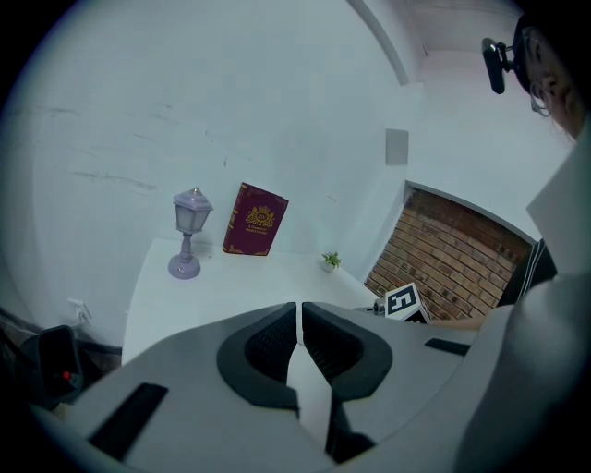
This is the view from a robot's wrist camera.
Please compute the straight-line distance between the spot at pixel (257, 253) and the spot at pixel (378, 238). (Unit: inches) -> 29.2 in
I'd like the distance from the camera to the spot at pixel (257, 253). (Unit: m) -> Somewhere near 0.478 m.
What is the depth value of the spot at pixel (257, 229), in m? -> It's roughly 0.440 m from the lens.
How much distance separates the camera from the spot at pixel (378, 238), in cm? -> Somewhere near 81.7 cm.
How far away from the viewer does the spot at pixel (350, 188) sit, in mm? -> The depth is 676 mm.
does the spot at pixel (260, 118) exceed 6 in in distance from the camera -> Yes.
